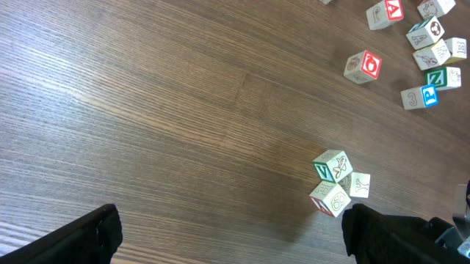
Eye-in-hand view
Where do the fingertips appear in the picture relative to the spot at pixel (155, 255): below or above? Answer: The fingertips appear above the spot at pixel (155, 255) in the picture.
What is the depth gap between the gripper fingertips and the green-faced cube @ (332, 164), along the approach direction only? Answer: 6.6 inches.
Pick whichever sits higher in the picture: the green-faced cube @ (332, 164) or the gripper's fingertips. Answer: In the picture, the green-faced cube @ (332, 164) appears higher than the gripper's fingertips.
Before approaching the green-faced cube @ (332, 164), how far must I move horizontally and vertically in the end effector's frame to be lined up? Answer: The gripper should go 4.6 inches right and 3.4 inches down.
